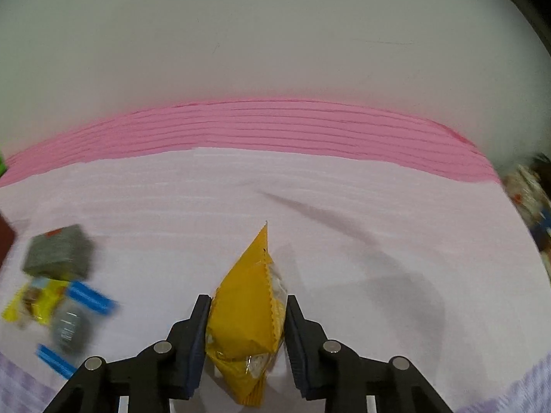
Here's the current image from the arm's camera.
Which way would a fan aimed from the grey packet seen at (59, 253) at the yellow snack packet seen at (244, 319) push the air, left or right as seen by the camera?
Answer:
Right
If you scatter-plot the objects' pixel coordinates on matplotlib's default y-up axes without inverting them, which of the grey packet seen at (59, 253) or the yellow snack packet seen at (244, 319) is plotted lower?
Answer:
The grey packet
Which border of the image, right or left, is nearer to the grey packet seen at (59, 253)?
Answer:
Left
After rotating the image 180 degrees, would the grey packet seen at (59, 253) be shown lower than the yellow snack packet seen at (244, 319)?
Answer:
Yes
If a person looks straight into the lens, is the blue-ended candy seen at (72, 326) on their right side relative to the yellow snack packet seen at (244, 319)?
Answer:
Yes
